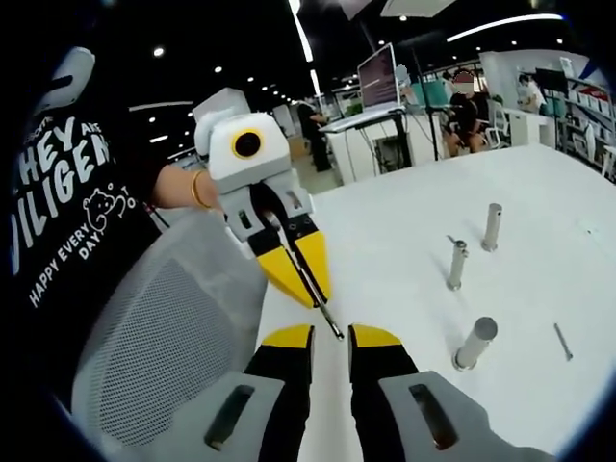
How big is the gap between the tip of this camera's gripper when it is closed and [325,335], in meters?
0.092

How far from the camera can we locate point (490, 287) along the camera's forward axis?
16.8 centimetres

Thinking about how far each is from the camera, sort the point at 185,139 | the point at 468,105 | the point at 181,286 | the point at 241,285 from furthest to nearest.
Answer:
the point at 185,139
the point at 468,105
the point at 241,285
the point at 181,286

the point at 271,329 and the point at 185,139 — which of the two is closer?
the point at 271,329

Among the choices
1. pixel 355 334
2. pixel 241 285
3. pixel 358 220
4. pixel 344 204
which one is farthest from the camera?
pixel 344 204

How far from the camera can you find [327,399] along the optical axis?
0.460ft

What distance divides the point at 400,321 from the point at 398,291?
0.042 meters

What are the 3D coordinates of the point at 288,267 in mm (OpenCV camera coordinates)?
(-21, 20, 127)

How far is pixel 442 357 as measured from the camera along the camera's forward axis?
5.39 inches

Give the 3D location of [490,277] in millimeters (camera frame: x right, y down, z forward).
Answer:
(203, 51, 178)

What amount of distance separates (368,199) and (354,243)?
0.510ft

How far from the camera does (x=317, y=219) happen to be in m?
0.439

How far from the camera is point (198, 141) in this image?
0.150 meters

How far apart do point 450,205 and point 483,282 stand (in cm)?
18.8

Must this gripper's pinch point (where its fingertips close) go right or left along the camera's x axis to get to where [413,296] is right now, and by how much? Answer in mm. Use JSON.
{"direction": "right", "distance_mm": 101}

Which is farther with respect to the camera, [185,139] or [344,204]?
[185,139]

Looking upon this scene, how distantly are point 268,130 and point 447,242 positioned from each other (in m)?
0.268

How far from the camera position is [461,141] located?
1.632 metres

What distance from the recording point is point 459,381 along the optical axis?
0.110 metres

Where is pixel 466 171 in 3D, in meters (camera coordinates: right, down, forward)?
(0.375, -0.163, 0.411)

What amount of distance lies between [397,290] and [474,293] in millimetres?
94

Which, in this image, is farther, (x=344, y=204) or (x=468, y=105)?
(x=468, y=105)

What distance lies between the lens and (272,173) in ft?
0.599

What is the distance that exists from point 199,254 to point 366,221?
0.289 m

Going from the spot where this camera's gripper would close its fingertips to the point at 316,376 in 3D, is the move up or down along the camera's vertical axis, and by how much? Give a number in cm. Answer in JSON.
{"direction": "down", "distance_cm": 7.7}

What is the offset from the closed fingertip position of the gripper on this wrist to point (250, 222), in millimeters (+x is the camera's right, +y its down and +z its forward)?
(-58, -71, 26)

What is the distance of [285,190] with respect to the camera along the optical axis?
0.176 m
